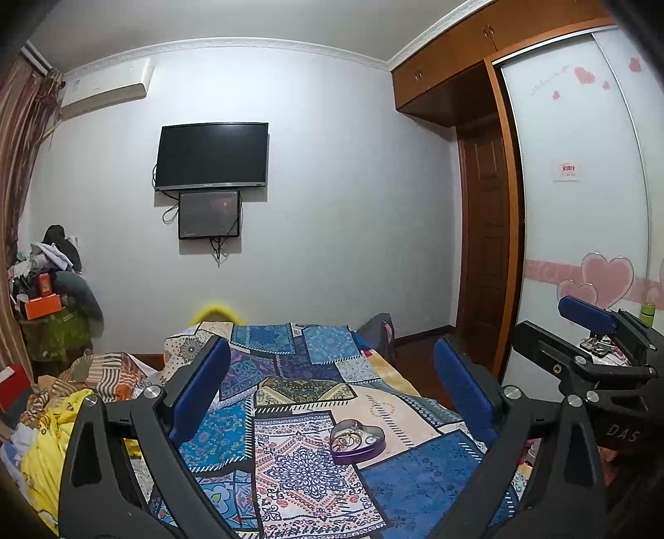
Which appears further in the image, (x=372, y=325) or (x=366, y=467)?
(x=372, y=325)

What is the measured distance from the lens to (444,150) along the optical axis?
2062mm

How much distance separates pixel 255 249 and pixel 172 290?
621 millimetres

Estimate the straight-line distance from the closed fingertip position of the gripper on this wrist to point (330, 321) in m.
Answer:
1.742

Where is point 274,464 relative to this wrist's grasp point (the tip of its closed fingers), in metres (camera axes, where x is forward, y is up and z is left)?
(0.204, -0.303, 0.099)

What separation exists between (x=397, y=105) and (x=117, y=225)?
91.86 inches

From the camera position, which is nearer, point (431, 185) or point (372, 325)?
point (372, 325)

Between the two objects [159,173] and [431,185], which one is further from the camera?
[431,185]

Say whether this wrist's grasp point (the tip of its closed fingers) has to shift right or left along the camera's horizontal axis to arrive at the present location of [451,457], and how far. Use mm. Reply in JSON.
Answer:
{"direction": "right", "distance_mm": 195}

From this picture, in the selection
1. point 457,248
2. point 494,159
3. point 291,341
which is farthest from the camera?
point 457,248

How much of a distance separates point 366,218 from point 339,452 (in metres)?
1.656

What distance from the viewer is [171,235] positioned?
1.370m

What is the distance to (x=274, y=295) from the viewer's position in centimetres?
166.2

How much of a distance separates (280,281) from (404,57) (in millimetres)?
2091

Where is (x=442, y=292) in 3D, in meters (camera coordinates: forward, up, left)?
(2.230, -0.238, -1.028)

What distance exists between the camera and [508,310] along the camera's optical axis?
3.528 ft

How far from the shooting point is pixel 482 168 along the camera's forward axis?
70.79 inches

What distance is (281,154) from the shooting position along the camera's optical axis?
1.566m

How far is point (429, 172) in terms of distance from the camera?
6.609ft

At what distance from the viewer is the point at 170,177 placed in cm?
125.6

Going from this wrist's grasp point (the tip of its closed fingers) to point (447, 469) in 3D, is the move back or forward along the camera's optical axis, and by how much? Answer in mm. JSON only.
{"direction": "forward", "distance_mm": 144}

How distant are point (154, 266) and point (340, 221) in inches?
51.59

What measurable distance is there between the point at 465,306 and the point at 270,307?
5.563 feet

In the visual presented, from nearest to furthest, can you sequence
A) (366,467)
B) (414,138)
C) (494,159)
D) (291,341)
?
(366,467) → (291,341) → (494,159) → (414,138)

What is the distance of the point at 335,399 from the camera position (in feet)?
1.779

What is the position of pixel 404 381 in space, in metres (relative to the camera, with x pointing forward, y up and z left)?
(0.778, -0.385, -0.243)

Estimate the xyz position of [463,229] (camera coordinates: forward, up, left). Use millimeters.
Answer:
(2098, 343, -1190)
